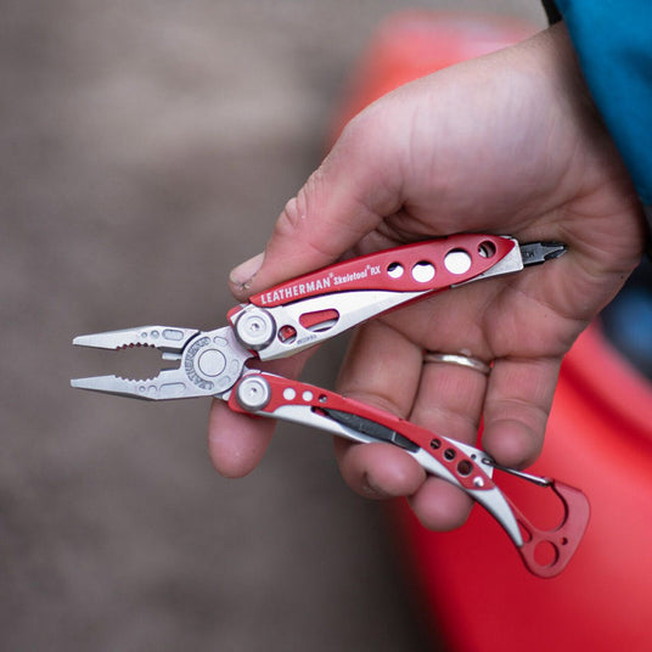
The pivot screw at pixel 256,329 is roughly 1.1cm across.
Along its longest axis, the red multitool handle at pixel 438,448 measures 9.7cm.
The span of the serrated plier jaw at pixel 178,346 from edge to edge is 1.8cm.
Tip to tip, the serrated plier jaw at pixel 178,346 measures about 4.7cm.
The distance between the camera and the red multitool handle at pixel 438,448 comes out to 31.3cm.
